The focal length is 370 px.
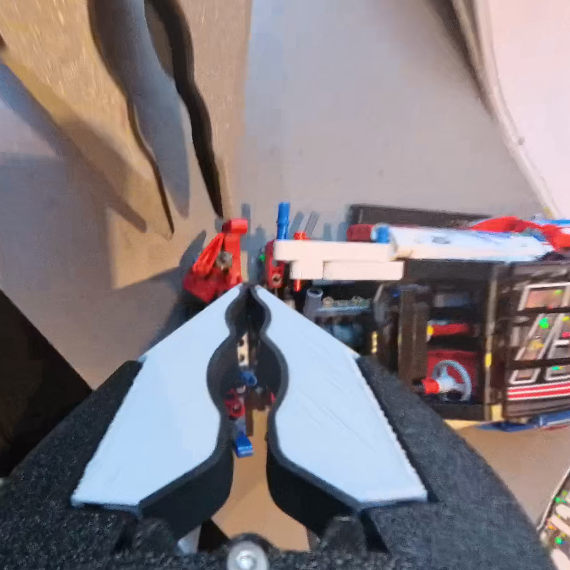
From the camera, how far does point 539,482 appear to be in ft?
0.930

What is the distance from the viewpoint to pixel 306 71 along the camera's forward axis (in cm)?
21.3

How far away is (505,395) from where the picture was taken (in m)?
0.175

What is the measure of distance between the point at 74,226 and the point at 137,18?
100 mm

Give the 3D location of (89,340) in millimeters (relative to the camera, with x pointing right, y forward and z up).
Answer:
(-98, 172, -29)

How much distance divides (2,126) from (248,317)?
13.9 cm

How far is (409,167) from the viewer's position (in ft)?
0.782

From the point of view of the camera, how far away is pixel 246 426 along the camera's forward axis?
0.201 m

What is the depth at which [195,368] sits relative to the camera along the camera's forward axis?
0.295 feet

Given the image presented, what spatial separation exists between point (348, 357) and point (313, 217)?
0.428 feet

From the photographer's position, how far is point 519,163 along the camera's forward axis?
0.268 m

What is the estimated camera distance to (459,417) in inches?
6.88

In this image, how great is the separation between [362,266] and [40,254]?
0.491 ft

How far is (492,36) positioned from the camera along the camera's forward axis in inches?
9.43

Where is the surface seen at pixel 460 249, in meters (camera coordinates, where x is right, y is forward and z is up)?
(0.084, 0.191, 0.015)

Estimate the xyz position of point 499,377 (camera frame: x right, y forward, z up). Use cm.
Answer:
(9.6, 17.4, -4.4)

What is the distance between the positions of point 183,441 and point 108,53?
0.606 feet
